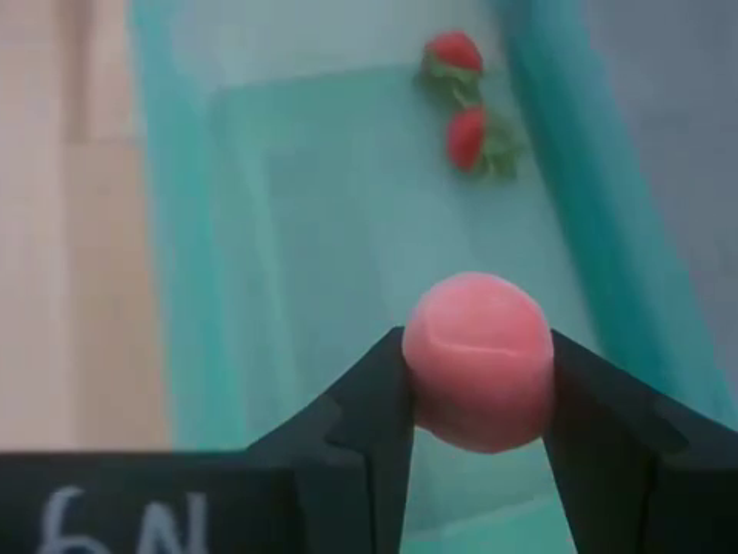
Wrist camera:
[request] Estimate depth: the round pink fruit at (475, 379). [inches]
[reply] roughly 3.4 inches
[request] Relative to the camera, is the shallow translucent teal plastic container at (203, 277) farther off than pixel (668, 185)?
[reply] no
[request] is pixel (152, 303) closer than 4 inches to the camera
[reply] no
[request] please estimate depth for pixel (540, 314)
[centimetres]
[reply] roughly 9.5 centimetres
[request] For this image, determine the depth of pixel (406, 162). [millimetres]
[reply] roughly 255 millimetres
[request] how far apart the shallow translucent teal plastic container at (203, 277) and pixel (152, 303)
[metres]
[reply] roughly 0.024 metres
